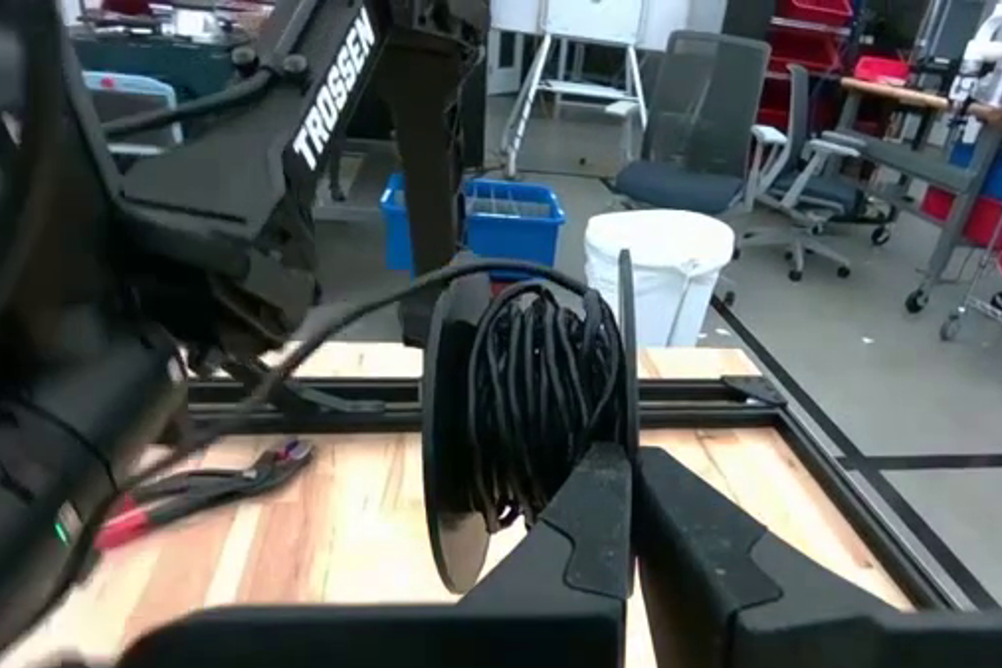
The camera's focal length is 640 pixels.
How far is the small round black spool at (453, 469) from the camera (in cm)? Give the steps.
Physical size ≈ 5.8 cm
Edges: (453, 591), (455, 280)
Size in the image = √((455 − 453)² + (591 − 280)²) = 311 px
Distance = focal length × physical size / size in the image = 640 × 5.8 / 311 = 11.9 cm
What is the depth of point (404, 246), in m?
2.014
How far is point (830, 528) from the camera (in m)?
0.589
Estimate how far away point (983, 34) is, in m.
2.817
